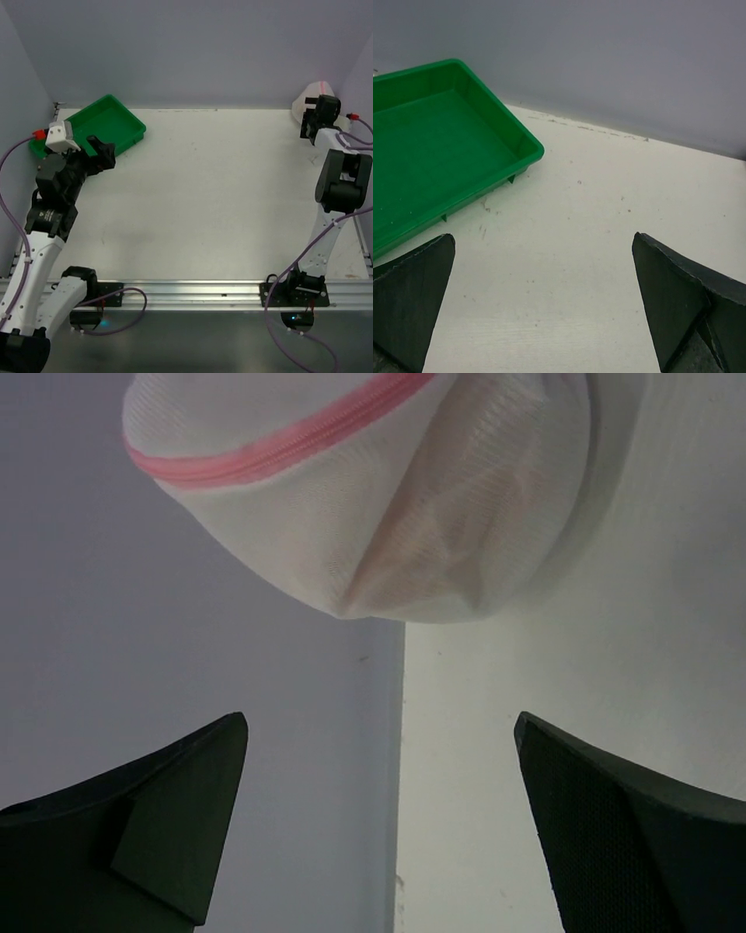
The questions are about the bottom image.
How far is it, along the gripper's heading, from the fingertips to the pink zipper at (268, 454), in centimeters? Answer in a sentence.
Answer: The axial distance from the jaws to the pink zipper at (268, 454) is 4.6 cm.
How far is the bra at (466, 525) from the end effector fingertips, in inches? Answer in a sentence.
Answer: Measured from the fingertips, the bra at (466, 525) is 2.8 in away.
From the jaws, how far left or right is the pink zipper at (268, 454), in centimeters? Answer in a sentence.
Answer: The side offset from the fingertips to the pink zipper at (268, 454) works out to 3.1 cm left.
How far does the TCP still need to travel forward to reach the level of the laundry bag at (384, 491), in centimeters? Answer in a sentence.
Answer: Projected onto the approach axis, the distance from the fingertips to the laundry bag at (384, 491) comes to 4.9 cm.
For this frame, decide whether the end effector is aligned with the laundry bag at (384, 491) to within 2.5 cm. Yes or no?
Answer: No.
